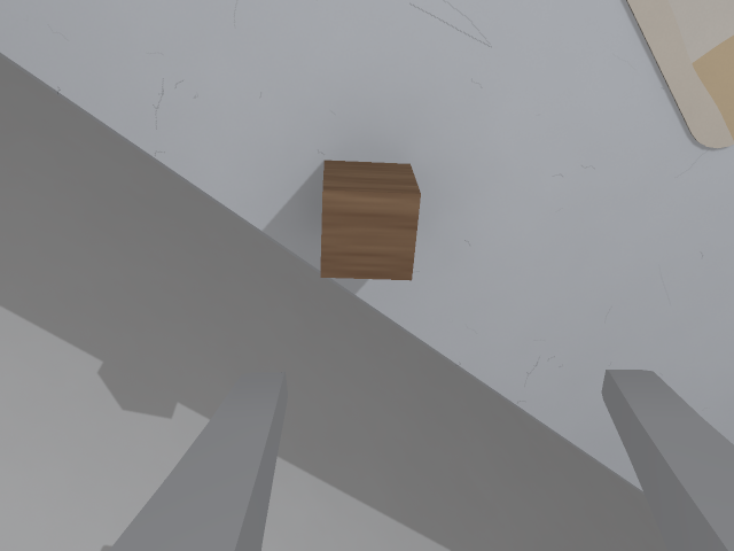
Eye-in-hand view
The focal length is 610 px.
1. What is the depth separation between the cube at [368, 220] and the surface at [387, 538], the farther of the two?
24.9 cm
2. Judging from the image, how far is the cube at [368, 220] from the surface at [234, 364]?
31.2 cm
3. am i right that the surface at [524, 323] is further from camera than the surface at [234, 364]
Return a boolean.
false
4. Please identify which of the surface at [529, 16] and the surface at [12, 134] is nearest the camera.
the surface at [529, 16]
